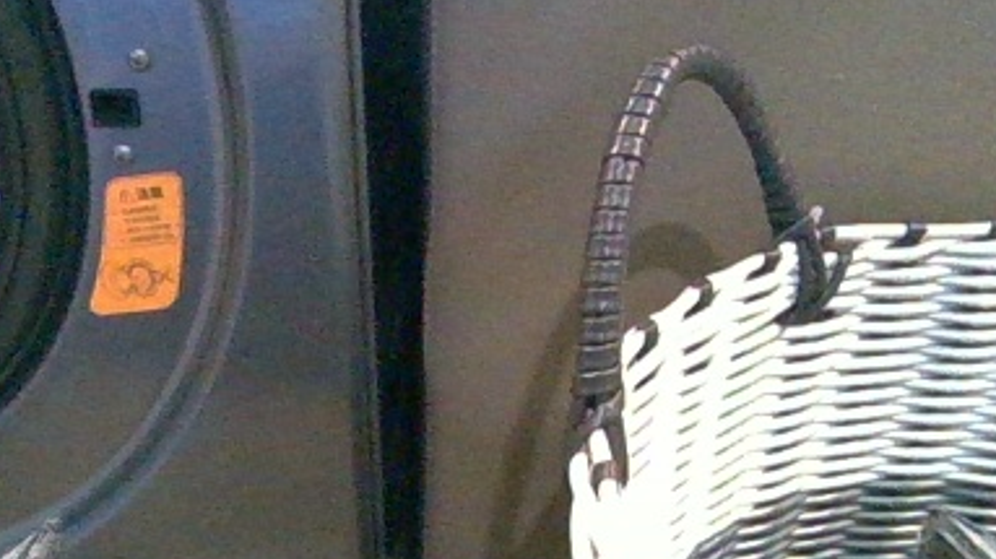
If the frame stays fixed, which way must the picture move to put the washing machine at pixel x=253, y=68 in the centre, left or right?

right

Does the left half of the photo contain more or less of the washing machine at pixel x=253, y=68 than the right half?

more

